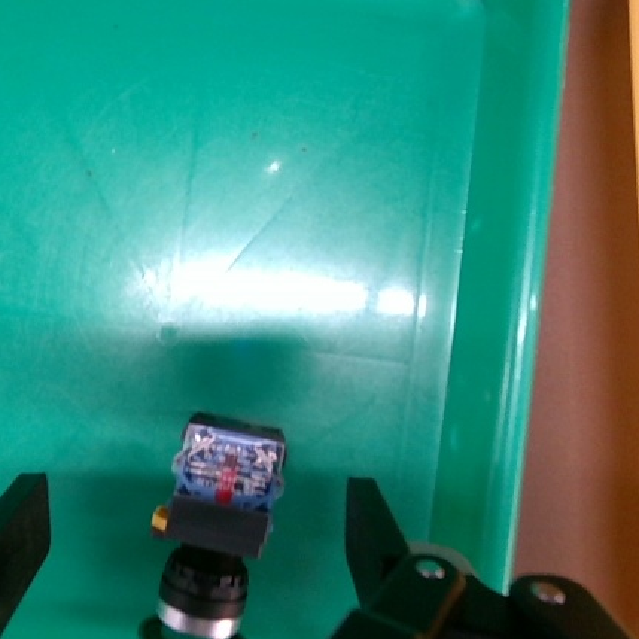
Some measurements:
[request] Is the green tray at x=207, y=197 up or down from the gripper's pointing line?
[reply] up
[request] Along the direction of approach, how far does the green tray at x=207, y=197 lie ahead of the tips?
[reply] 68 millimetres
